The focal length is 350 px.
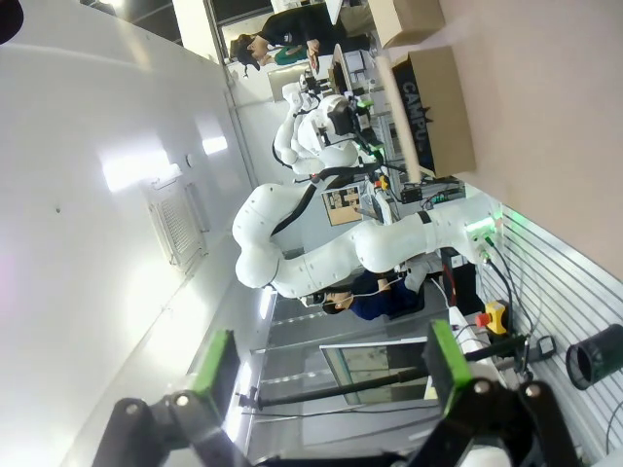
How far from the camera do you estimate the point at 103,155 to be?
7.086 feet

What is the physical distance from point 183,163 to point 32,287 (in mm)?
2343

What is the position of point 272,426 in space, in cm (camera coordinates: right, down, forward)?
(-41.5, 193.9, 326.1)

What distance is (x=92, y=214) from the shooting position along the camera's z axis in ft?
6.434

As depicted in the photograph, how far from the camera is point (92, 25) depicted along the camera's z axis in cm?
205.9

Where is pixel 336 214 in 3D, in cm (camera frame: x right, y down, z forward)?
(25.4, -26.5, 363.9)

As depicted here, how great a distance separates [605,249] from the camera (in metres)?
0.281

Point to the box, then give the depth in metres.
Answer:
(443, 106), 0.569 metres

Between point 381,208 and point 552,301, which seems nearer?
point 552,301

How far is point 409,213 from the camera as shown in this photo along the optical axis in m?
2.507

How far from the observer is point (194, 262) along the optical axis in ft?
10.691

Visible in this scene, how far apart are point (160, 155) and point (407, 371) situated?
3.063 metres

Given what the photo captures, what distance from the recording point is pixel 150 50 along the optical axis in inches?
120.73

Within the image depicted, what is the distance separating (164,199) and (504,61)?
119.00 inches

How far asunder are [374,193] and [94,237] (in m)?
2.158

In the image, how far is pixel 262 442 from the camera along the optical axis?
3090 mm

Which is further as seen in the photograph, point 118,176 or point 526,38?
point 118,176

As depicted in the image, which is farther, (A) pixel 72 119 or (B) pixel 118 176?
(B) pixel 118 176
